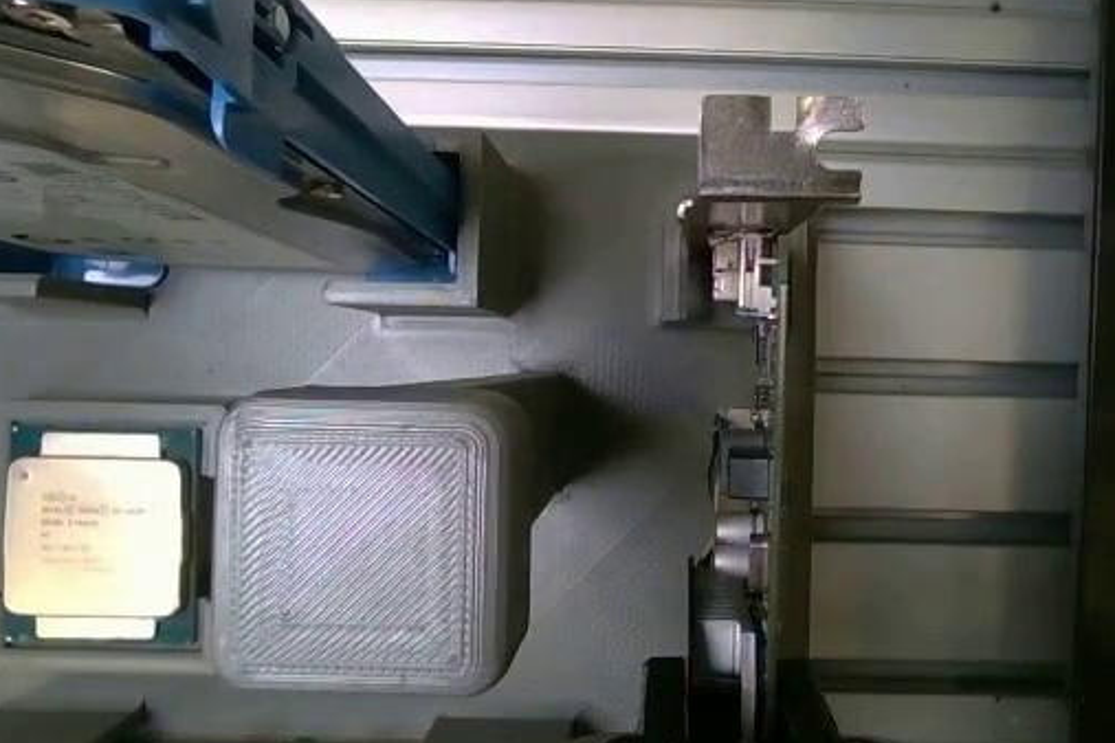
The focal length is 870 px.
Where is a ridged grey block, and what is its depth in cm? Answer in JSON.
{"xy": [368, 533], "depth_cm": 7.8}
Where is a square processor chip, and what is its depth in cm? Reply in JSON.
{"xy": [95, 537], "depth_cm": 20.2}
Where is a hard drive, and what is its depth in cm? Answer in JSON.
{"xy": [91, 143], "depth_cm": 10.1}
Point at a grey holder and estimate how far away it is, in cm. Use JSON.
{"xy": [597, 322], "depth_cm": 22.1}
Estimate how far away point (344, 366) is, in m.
0.22
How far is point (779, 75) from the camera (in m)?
0.23
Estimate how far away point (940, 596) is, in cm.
22.6
